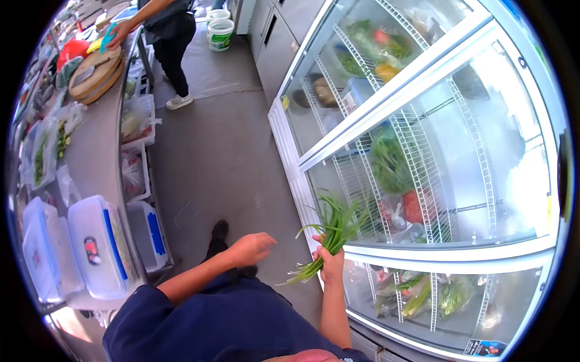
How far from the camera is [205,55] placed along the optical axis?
1.652 metres

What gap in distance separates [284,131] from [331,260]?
1071mm

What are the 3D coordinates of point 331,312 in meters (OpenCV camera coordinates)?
(0.118, 0.375, 0.402)

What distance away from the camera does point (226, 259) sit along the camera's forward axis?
0.399 m

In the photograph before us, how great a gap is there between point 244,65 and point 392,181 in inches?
76.20

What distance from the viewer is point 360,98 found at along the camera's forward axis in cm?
74.0

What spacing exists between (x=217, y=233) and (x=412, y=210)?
1.259 metres

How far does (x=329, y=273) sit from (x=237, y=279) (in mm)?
274

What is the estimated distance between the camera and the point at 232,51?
176.0cm

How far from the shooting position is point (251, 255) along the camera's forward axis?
1.401ft

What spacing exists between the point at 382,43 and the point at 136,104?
1.494 meters

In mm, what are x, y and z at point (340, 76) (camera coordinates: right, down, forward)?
(259, -502, 816)

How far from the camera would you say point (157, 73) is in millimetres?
1407

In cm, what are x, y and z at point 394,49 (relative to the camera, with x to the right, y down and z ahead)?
(50.4, -60.3, 62.2)

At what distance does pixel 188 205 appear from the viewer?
1.328 m

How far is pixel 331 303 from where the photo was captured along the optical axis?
0.418m

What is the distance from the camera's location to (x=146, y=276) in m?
0.510

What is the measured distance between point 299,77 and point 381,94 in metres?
0.720
